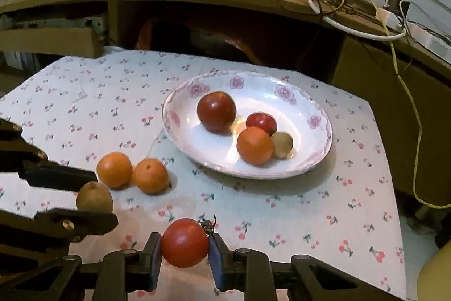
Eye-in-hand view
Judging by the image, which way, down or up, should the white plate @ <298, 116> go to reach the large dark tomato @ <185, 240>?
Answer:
down
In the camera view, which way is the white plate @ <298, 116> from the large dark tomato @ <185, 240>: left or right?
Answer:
right
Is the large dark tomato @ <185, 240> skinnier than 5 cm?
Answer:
yes
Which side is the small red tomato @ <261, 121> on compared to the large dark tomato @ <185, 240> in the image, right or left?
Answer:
right
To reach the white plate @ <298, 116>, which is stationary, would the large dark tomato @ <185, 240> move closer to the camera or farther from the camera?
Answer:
farther
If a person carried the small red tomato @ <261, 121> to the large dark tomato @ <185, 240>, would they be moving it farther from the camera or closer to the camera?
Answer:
closer
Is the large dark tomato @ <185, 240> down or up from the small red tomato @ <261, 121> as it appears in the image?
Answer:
down
